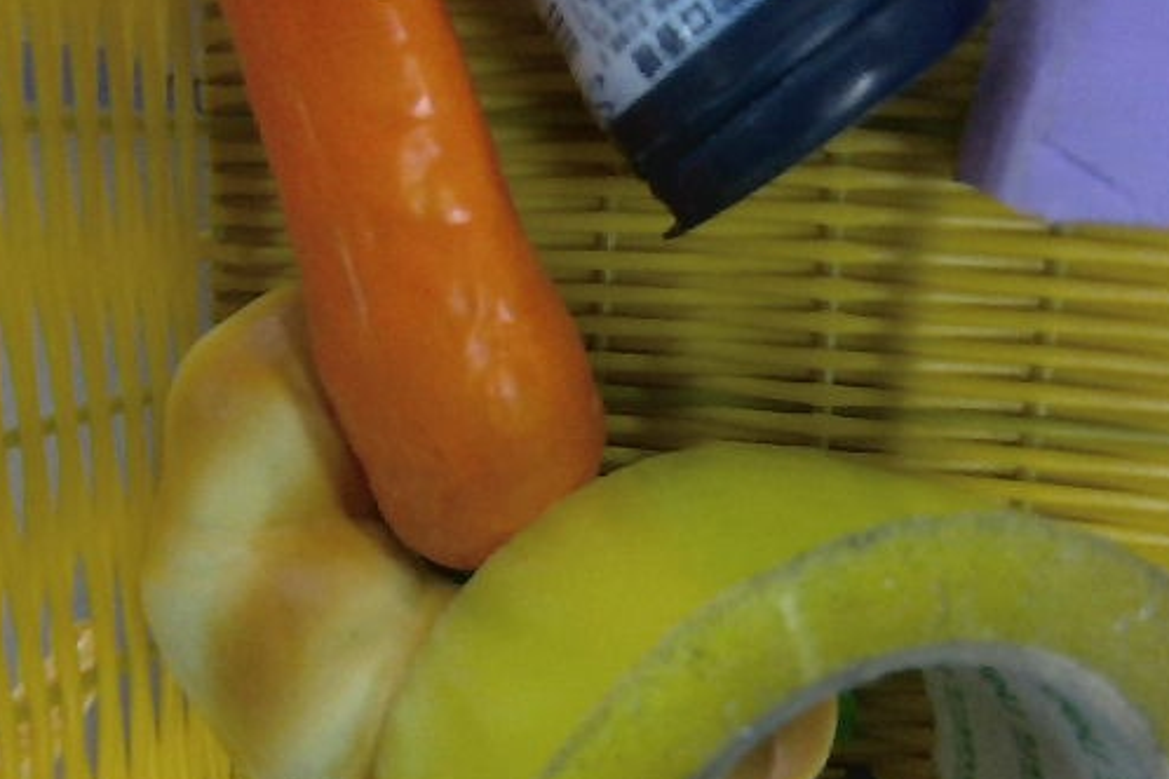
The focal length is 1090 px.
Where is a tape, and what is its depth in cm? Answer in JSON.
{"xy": [679, 651], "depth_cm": 11.0}
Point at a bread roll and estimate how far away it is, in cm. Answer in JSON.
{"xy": [268, 606], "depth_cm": 16.1}
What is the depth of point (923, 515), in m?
0.115
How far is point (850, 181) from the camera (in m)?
0.166
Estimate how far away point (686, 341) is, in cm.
17.7
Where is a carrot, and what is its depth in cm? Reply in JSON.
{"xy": [407, 231], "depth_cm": 14.0}
